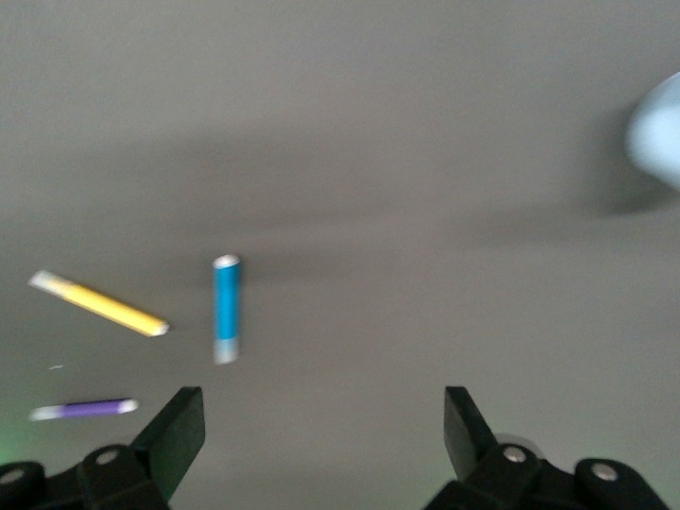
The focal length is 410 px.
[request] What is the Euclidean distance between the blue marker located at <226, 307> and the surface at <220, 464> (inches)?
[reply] 11.6
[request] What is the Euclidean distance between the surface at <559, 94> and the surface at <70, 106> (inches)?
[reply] 14.7
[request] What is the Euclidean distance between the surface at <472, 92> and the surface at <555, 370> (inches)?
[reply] 12.1
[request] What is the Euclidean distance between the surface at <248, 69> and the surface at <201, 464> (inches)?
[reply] 20.7
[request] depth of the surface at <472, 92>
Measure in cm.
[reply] 29.8
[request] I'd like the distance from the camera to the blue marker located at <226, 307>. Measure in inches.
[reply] 16.0
